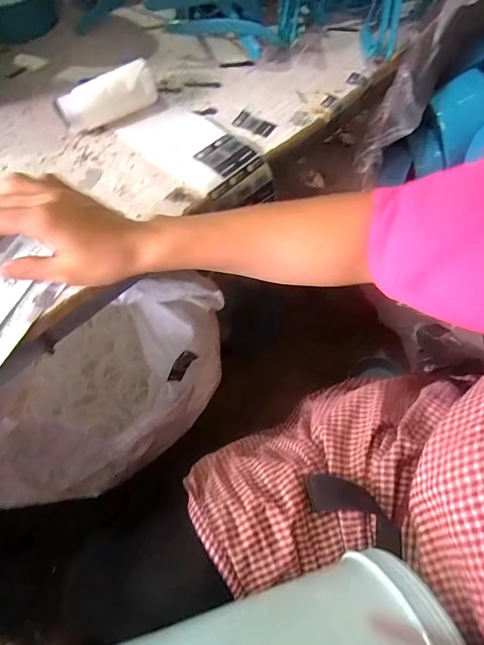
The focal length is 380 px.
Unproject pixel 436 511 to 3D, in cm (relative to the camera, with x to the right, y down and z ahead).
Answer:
(14.0, 13.6, 27.4)

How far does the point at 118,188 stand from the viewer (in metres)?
0.45

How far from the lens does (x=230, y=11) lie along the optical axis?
0.55 m

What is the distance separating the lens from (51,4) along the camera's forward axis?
0.64m

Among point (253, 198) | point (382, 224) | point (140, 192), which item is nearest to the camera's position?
point (382, 224)

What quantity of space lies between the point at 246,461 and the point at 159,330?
0.944 feet

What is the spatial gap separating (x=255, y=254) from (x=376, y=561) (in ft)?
0.88

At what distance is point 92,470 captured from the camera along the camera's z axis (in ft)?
1.63

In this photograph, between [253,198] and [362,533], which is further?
[253,198]

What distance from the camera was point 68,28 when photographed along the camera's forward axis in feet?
1.88

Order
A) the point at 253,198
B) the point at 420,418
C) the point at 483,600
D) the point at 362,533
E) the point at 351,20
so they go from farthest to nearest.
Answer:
the point at 351,20 > the point at 253,198 > the point at 420,418 > the point at 362,533 > the point at 483,600

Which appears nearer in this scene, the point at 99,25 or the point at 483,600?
the point at 483,600

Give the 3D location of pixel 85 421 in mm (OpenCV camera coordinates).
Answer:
(-265, 168, 637)

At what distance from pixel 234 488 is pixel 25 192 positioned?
0.33 m

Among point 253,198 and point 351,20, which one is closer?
point 253,198

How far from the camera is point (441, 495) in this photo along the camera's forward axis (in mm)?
267

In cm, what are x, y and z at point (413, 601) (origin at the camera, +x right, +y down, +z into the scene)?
(12.1, 19.7, 27.0)

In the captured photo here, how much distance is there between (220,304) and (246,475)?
12.80 inches

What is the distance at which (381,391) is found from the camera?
1.425 ft

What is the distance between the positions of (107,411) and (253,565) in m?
0.41

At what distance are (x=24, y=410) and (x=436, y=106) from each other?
2.796 feet

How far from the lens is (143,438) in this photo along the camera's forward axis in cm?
52.4

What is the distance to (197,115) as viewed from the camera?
1.698 feet
